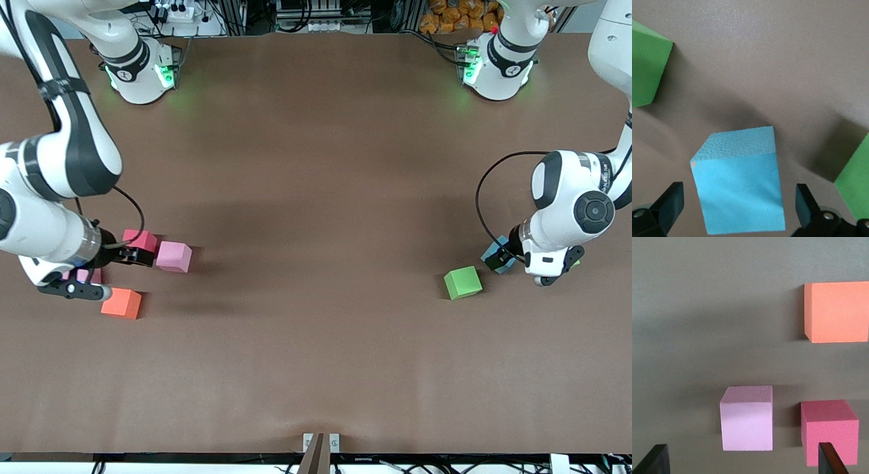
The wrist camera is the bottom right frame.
What's the grasp width for the pale pink block seen at <746, 416>, in centimeters? Round it. Number only. -> 6
How far would I have to move to get from the pale pink block seen at <746, 416> to the red block seen at <830, 430> in a straight line, in centimeters? Round it. Number only. -> 10
Can you tell how far the pale pink block seen at <746, 416> is from the camera, in centimeters? Round it. Number only. -> 29
